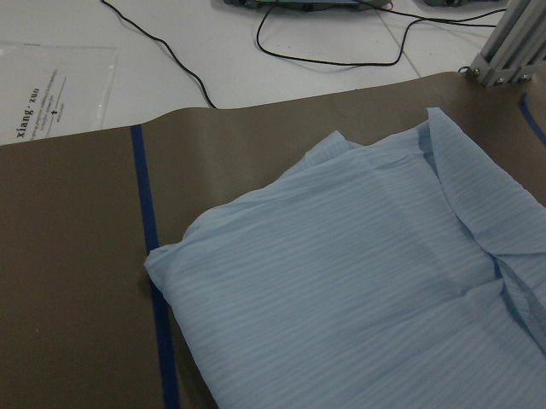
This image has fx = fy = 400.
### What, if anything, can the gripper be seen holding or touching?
No gripper fingers are clearly visible, so nothing can be seen being held or touched by them.

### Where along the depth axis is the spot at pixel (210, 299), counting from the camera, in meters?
0.287 m

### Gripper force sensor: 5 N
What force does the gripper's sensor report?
5 N

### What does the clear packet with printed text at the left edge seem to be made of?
Transparent plastic

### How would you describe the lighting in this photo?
The lighting is rather dim, with the brown surface looking dark and the white area behind it brighter.

